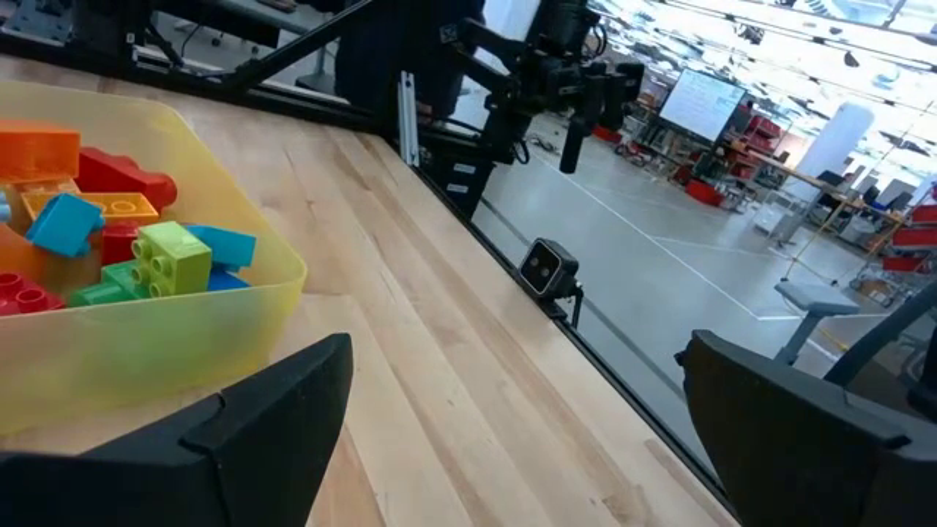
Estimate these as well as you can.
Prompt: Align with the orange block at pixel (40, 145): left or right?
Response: left

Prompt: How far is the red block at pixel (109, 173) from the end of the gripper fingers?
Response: about 353 millimeters

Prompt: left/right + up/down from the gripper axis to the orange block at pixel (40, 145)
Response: left 274 millimeters, up 28 millimeters

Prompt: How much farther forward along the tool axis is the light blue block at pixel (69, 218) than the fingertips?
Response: about 151 millimeters

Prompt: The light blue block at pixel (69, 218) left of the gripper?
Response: yes

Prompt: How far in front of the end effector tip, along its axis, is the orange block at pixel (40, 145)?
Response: about 197 millimeters

